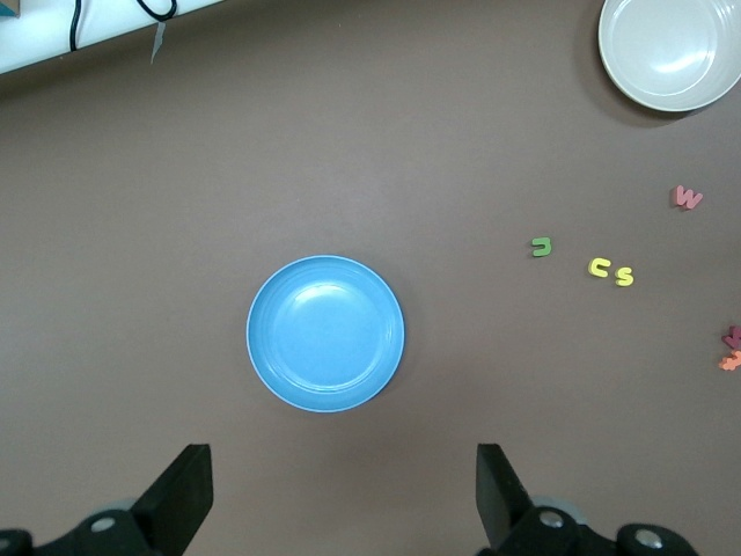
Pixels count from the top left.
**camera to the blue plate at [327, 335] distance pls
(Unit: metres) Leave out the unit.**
0.580

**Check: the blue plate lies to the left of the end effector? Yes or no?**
Yes.

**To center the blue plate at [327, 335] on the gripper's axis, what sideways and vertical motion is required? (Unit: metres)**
0.051 left; 0.042 down

